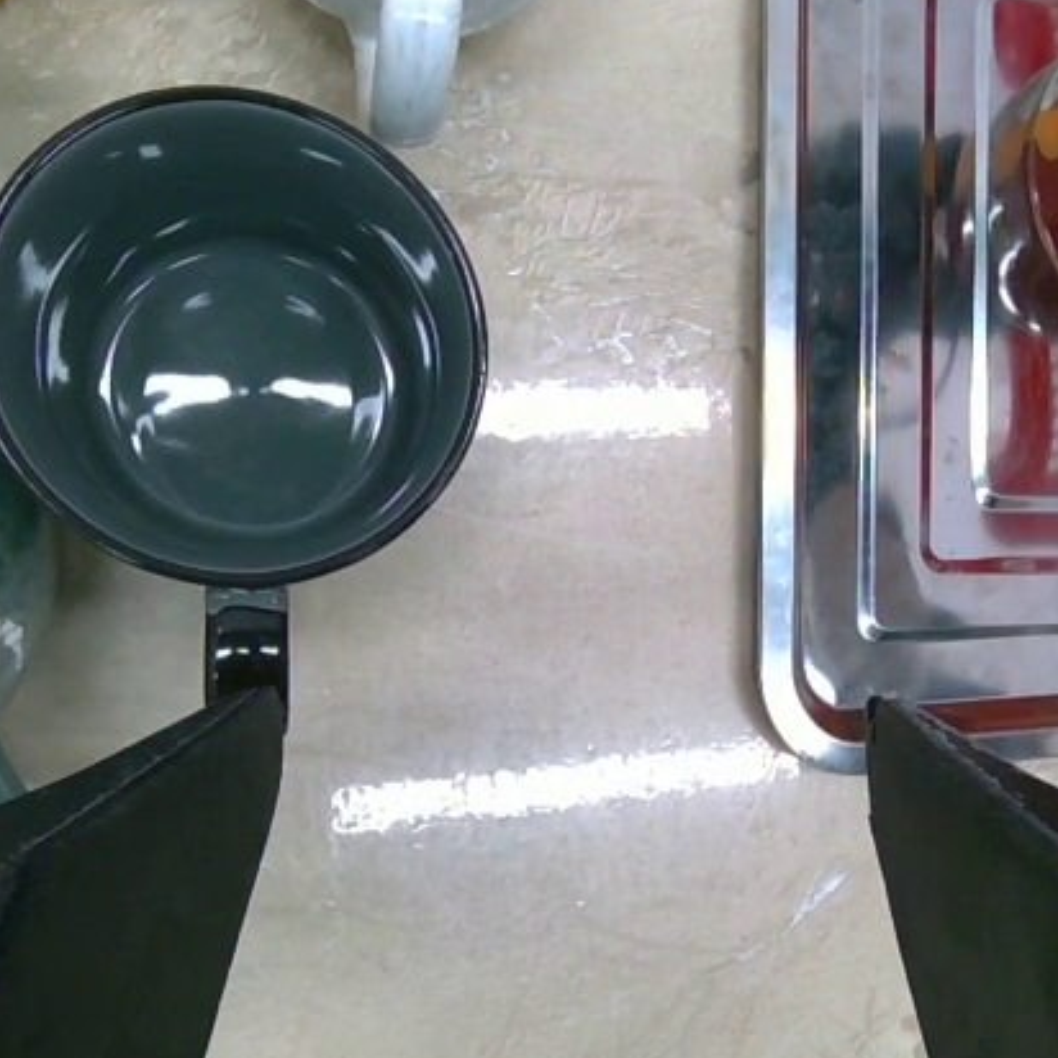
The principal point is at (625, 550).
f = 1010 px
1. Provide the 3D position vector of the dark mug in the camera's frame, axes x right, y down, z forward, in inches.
(-4.0, -2.1, 9.9)
